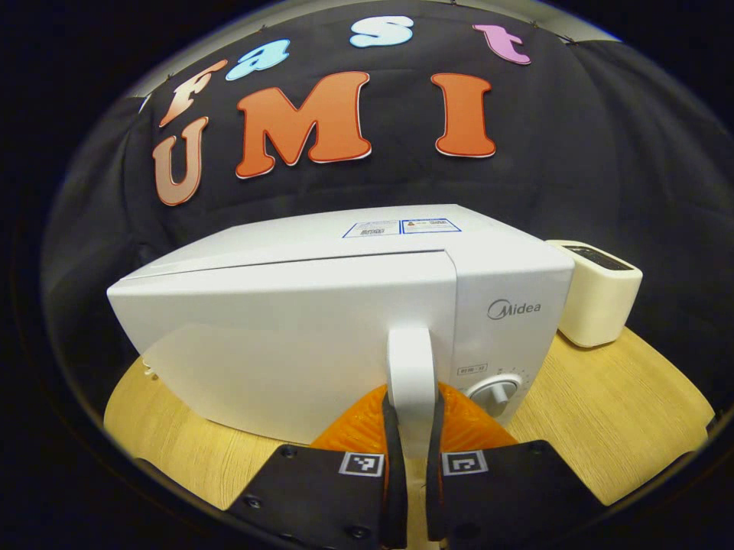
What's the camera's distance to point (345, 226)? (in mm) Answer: The camera is 214 mm from point (345, 226).
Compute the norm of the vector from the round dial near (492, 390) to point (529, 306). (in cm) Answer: Just about 7.3 cm.
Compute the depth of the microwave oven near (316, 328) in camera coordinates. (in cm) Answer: The camera is 11.9 cm from the microwave oven near (316, 328).
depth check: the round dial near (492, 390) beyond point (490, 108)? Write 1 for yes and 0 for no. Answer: 0
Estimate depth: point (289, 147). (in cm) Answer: Its depth is about 52.0 cm.
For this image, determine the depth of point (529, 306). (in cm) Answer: 10.7 cm from the camera.
